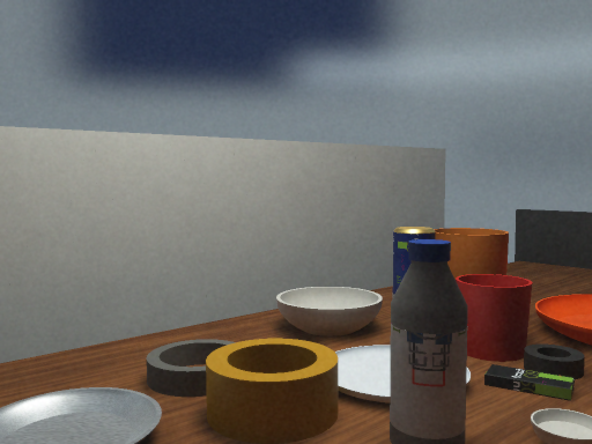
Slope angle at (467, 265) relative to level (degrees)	88
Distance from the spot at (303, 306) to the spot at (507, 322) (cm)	23
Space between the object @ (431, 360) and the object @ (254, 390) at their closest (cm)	5
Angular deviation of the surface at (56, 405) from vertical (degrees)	59
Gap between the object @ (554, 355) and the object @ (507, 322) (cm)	1
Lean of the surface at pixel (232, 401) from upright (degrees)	0
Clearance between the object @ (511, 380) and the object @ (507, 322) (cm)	4
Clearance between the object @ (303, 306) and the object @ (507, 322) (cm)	10
